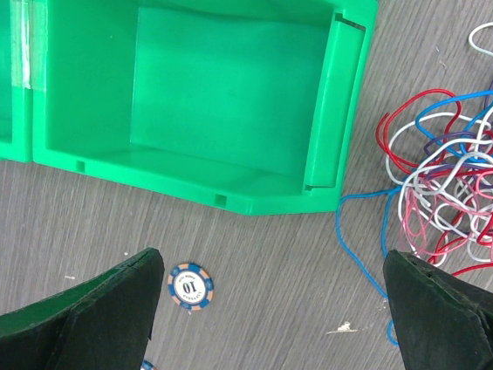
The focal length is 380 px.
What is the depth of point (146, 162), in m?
0.23
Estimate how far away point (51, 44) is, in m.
0.21
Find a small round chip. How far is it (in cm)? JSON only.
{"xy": [189, 279], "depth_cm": 30.2}
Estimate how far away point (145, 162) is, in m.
0.23
